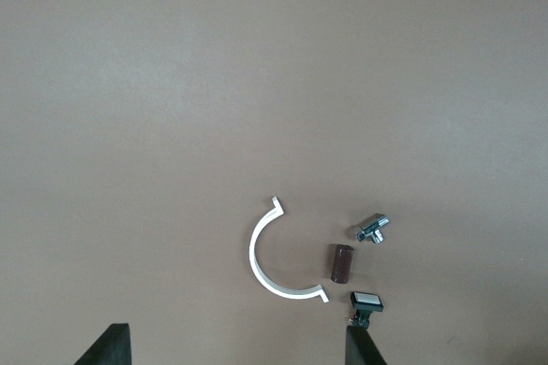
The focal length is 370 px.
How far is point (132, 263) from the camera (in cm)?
64.9
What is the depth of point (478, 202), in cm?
60.9
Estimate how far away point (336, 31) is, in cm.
56.5
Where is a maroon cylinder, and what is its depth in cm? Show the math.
Pixel: (343, 260)
Opposite edges: (339, 283), (345, 245)
Size in the image = sqrt((345 - 339)**2 + (283 - 245)**2) = 38 px
True size ~ 6.6 cm
Depth = focal length * true size / size in the image = 370 * 6.6 / 38 = 64.3 cm
